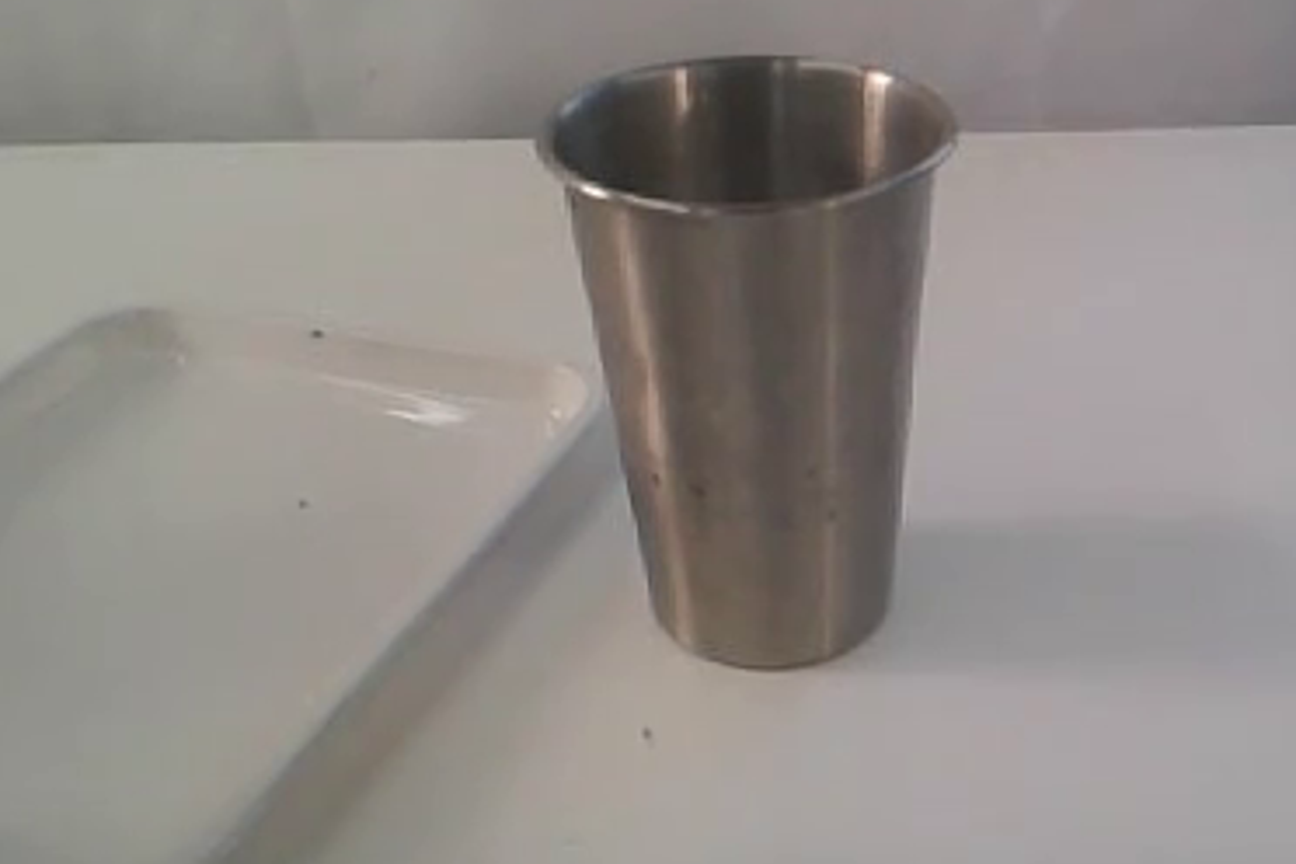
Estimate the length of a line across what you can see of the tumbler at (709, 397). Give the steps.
Physical span ≈ 13.7 cm
Opposite edges: (675, 640), (759, 57)
Apparent span = √((759 - 675)² + (640 - 57)²) = 589 px
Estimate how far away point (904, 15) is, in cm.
70.3
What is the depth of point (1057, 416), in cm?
52.1
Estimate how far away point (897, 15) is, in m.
0.70
